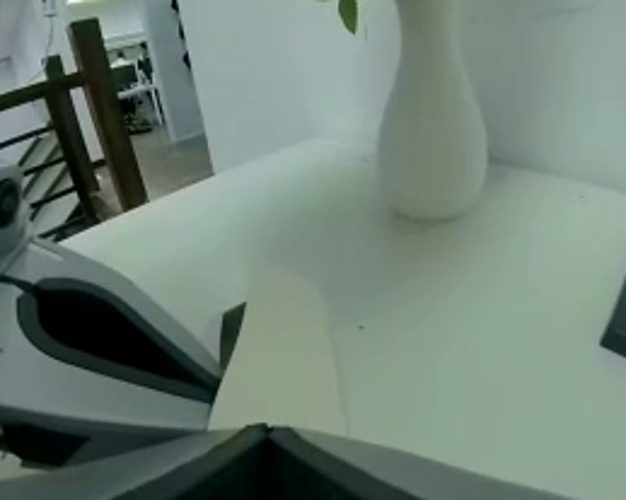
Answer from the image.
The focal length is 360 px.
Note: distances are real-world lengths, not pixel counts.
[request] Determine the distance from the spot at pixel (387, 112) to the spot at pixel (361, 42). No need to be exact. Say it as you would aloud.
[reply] Twenty-six centimetres
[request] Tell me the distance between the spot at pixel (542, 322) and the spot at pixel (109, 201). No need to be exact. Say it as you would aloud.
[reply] Two hundred fifty-three centimetres
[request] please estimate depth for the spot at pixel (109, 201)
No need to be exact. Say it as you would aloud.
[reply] Two hundred twenty-one centimetres
